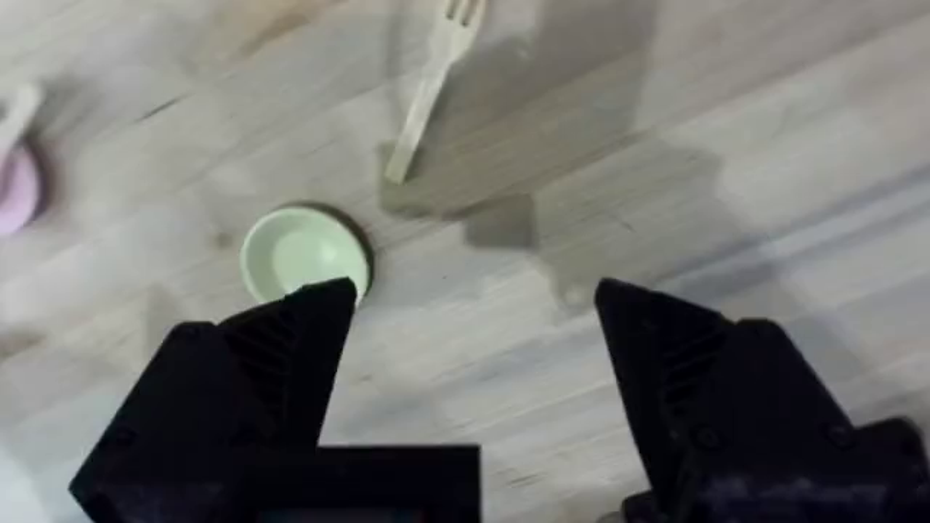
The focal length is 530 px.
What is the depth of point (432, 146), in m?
0.308
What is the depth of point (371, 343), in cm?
35.8
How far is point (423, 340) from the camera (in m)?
0.354
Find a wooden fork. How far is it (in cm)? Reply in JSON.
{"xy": [438, 79], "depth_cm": 29.1}
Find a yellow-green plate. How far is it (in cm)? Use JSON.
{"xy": [302, 252], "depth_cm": 33.4}
